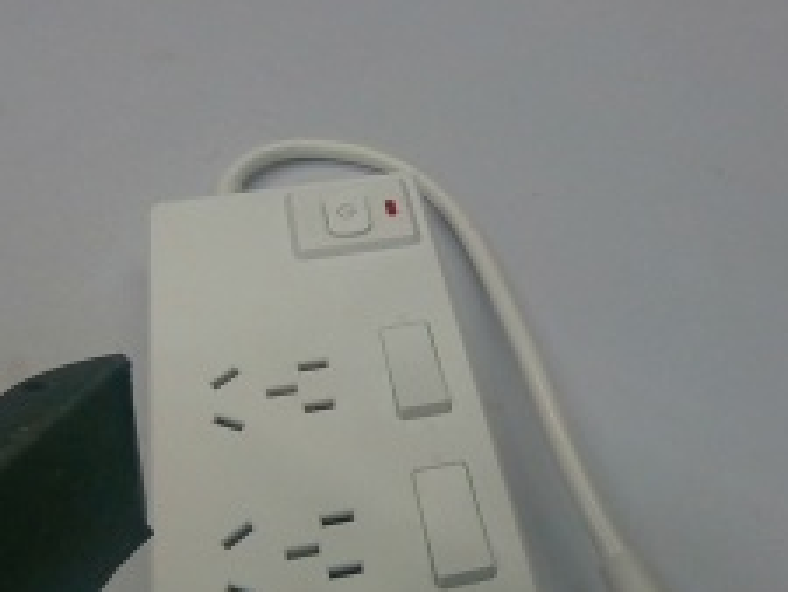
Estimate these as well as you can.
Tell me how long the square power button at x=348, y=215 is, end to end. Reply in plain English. The estimated length of the square power button at x=348, y=215 is 1.4 in.
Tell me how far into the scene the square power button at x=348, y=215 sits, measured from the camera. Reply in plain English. In this image, the depth of the square power button at x=348, y=215 is roughly 9.2 in.
